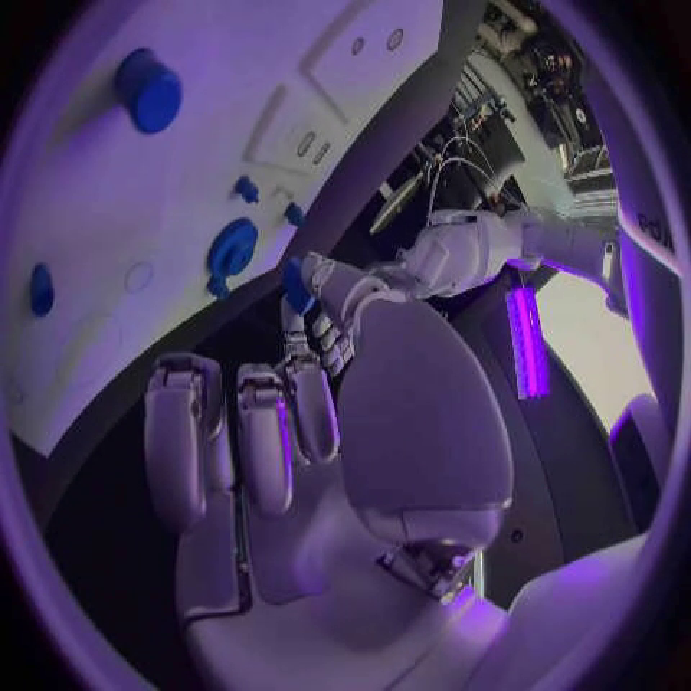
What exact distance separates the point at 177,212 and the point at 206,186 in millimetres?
25

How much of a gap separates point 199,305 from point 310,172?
0.186 m

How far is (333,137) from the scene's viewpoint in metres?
0.169

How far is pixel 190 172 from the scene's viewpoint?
0.271 feet

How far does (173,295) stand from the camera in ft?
0.481

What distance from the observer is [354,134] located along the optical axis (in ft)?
0.647

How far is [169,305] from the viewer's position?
0.485ft

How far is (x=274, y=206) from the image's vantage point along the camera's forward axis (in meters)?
0.201

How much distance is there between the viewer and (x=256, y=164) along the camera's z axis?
129 mm

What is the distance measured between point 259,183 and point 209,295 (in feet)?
0.430

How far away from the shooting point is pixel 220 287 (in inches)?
7.70

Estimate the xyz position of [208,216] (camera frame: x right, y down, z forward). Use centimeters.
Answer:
(-10.8, -8.5, 12.6)

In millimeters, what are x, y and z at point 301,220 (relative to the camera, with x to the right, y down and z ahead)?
(-50, -131, 234)

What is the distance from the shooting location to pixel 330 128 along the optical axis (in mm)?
153

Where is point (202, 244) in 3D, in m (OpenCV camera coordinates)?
(-0.124, -0.073, 0.141)
